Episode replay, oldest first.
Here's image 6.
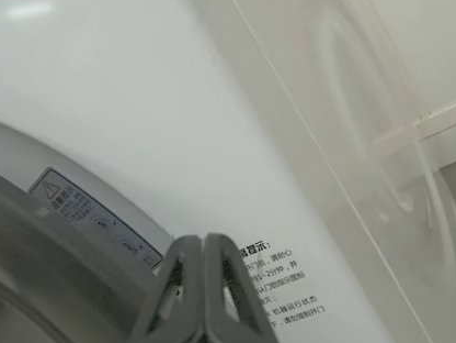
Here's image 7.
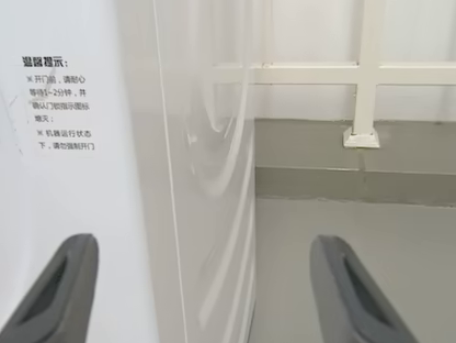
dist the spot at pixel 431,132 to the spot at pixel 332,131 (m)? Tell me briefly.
About 0.226 meters apart.
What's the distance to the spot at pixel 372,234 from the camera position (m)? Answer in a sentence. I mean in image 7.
It's about 1.057 meters away.
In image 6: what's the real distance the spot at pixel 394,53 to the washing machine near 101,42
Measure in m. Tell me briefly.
1.078 meters or so.
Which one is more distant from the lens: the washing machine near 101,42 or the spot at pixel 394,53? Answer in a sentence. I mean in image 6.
The spot at pixel 394,53 sits farther back.
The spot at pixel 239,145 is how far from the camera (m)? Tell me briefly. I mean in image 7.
Roughly 0.589 meters from the viewpoint.
